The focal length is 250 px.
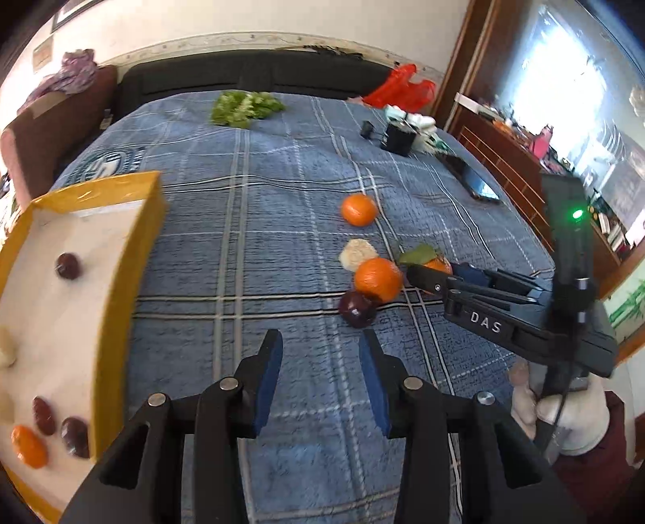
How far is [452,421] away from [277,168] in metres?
0.305

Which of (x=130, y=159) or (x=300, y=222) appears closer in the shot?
(x=300, y=222)

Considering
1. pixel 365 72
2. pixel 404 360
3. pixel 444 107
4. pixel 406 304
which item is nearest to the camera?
pixel 404 360

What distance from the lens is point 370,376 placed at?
92 mm

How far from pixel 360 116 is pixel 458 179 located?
0.270 m

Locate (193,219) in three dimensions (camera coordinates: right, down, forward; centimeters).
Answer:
(-12.5, -5.0, 21.6)

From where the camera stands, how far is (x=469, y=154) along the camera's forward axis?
0.485 metres

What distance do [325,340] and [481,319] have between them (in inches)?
4.09

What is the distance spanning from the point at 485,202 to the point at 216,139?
0.450m

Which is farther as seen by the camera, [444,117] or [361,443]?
[444,117]

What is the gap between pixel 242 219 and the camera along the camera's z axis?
227mm

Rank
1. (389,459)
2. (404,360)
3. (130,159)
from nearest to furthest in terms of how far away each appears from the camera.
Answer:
(389,459)
(404,360)
(130,159)

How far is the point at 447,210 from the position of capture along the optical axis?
311mm

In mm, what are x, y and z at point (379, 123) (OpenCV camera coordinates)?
(133, -339, 483)

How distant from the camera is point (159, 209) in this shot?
19.6 cm

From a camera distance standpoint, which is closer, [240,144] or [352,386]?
[352,386]

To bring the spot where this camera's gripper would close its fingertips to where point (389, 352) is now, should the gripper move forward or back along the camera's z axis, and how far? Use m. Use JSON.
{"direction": "forward", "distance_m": 0.040}

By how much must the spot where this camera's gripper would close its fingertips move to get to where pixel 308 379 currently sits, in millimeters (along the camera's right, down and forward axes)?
(-8, 35, 20)

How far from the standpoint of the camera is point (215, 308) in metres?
0.169

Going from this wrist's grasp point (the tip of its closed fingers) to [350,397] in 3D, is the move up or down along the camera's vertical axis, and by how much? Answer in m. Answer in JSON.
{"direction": "down", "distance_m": 0.047}

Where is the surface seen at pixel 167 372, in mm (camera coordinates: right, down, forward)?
(-102, 66, 131)

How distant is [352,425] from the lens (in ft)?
0.442

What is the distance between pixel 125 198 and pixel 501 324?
0.338 meters

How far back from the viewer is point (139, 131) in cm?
31.9

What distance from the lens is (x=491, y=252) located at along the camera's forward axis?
27.4 cm

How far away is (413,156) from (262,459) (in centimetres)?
48.7

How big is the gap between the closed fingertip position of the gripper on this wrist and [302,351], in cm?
3.9
